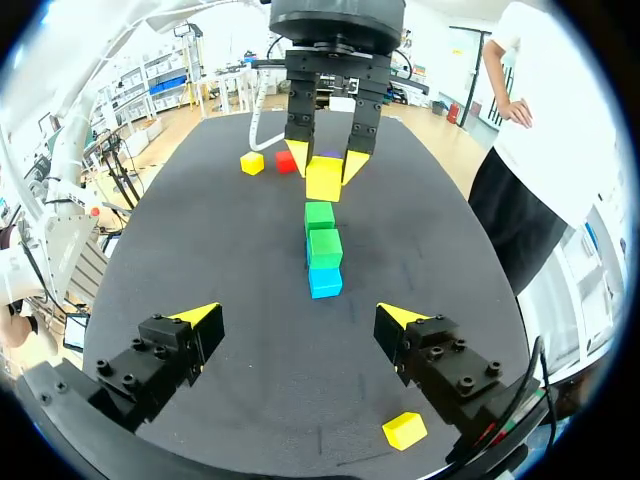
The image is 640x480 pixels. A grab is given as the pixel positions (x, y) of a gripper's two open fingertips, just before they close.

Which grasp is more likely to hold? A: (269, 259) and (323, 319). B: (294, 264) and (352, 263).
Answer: B

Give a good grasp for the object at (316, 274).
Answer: [[300, 267], [347, 264]]

